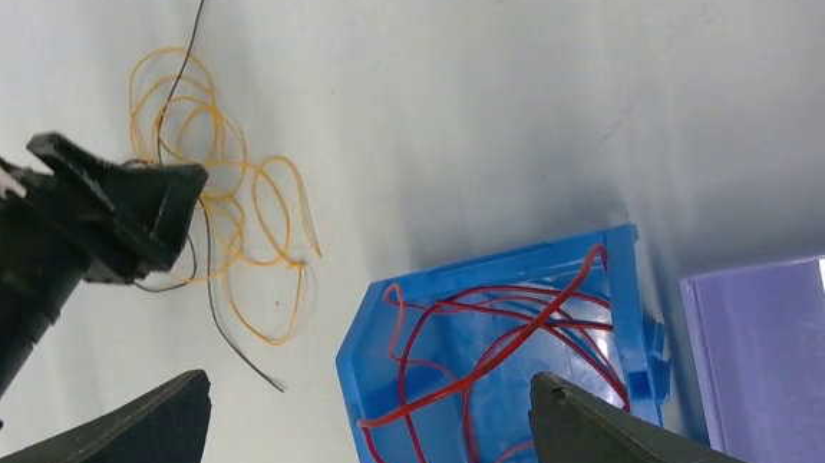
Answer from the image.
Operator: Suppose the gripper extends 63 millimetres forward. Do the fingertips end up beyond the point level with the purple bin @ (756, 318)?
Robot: no
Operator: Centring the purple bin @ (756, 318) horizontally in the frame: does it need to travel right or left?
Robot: left
